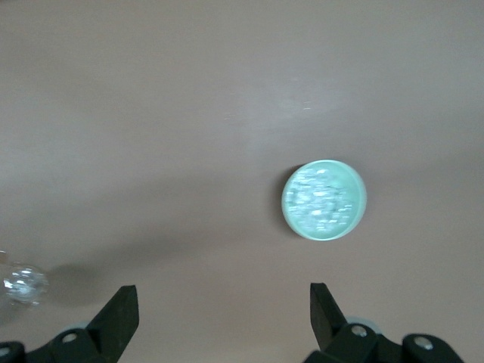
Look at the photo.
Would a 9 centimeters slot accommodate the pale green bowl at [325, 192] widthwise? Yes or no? no
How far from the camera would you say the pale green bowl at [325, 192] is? 51.5 centimeters
